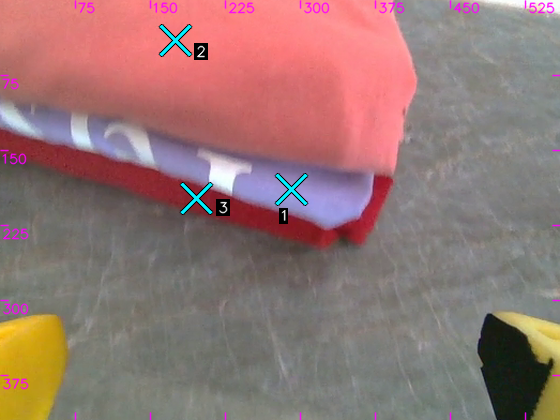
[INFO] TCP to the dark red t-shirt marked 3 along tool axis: 10.6 cm
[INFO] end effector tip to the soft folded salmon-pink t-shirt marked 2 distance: 11.2 cm
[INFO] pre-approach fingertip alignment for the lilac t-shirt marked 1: right: 0.7 cm, up: 0.1 cm
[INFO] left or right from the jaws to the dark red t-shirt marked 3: left
